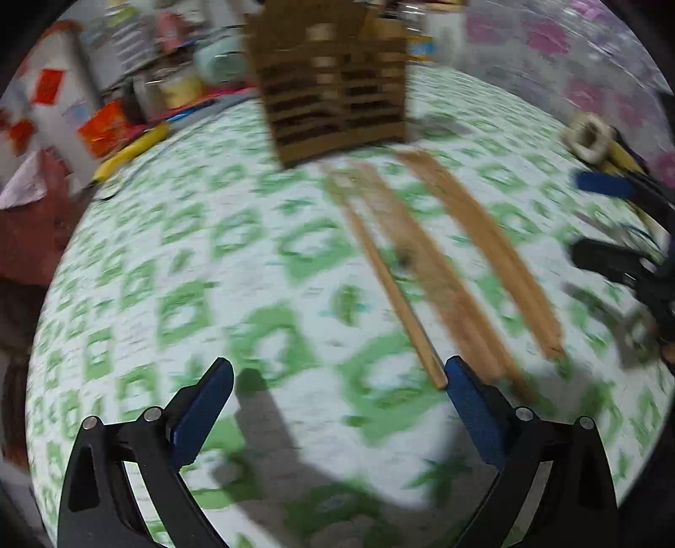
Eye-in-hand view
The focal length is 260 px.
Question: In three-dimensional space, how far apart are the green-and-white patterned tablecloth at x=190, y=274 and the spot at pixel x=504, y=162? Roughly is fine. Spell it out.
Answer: thirty centimetres

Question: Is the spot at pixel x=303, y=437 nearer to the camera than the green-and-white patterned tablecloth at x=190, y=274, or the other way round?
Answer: the spot at pixel x=303, y=437

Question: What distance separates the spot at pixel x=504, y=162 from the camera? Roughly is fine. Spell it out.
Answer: twenty-one centimetres

